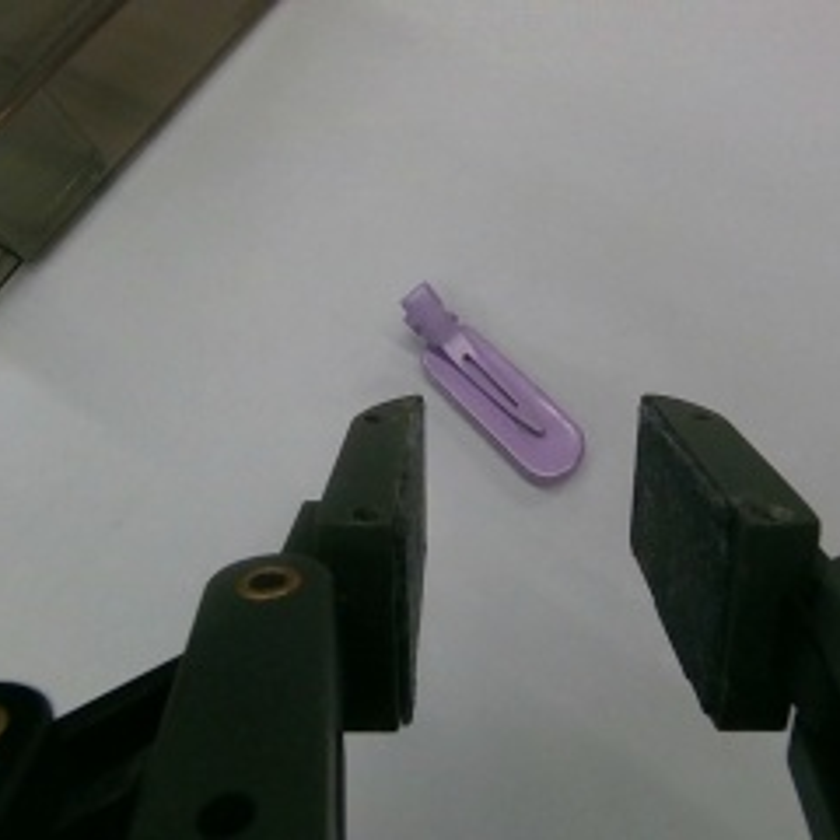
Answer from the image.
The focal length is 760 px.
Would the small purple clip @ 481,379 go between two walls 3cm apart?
yes
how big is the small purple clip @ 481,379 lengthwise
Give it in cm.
approx. 5.6cm
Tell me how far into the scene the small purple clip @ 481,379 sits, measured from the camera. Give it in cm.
approx. 17.1cm
